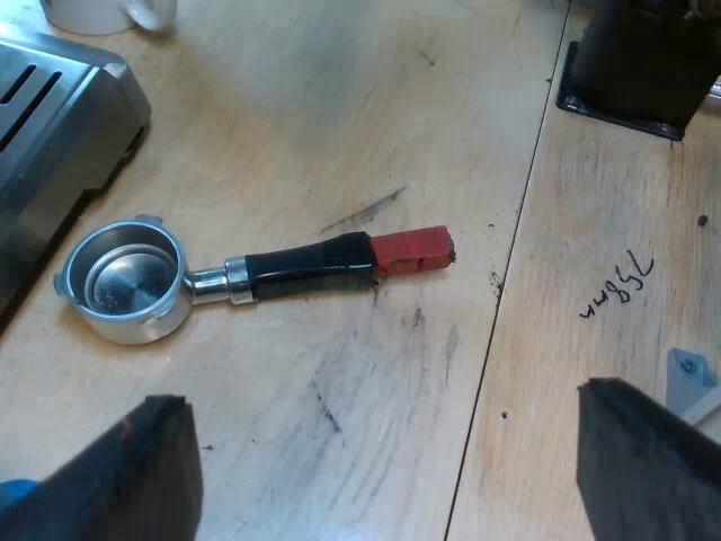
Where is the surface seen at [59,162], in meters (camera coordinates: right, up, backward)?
(-0.165, 0.067, -0.366)

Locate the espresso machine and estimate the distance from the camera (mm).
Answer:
[55,123], 371 mm

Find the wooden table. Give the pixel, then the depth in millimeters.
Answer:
[339, 135], 466 millimeters

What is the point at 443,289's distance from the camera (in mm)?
406

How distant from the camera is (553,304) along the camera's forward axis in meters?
0.41

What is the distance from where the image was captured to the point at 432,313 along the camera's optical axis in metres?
0.40

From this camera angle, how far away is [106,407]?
1.139ft

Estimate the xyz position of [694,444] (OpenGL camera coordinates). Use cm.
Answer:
(4.3, -2.1, -9.1)

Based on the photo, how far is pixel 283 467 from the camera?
340mm

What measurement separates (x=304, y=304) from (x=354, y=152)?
0.407ft

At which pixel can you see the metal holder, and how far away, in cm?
(254, 276), 37.2 cm

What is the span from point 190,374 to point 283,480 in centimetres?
7.5

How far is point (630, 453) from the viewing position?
9.8 cm

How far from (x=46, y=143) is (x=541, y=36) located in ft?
1.24

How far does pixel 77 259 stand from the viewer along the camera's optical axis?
34.8 centimetres

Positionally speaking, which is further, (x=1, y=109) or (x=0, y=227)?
(x=1, y=109)

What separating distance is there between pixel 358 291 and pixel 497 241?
0.318 feet

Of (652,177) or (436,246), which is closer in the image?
(436,246)

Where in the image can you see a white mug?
(113, 11)

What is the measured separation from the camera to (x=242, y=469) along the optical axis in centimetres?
33.7

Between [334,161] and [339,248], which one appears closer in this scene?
[339,248]
